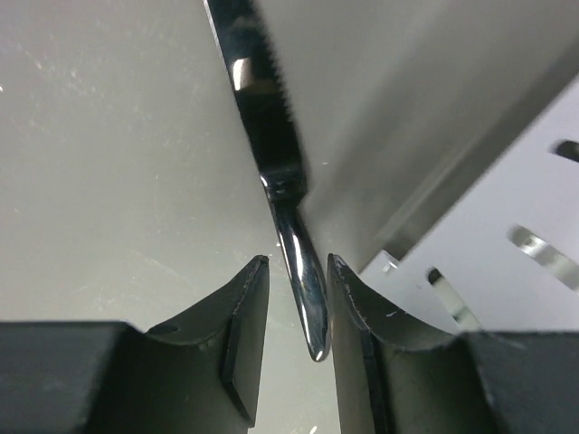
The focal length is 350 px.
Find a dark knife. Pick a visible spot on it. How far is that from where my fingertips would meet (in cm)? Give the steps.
Where the fingertips would meet: pixel (296, 263), depth ≈ 14.9 cm
Dark knife: pixel (262, 117), depth ≈ 14.6 cm
Ahead = object depth − fingertip depth = 14.6 − 14.9 = -0.3 cm
Right of the fingertips ≈ -1.4 cm
Down from the fingertips ≈ -6.0 cm
Total distance = √(ahead² + right² + down²) = √((-0.3)² + (-1.4)² + (-6.0)²) = 6.2 cm
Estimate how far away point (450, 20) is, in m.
0.135
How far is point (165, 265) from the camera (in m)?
0.174
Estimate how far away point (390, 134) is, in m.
0.153
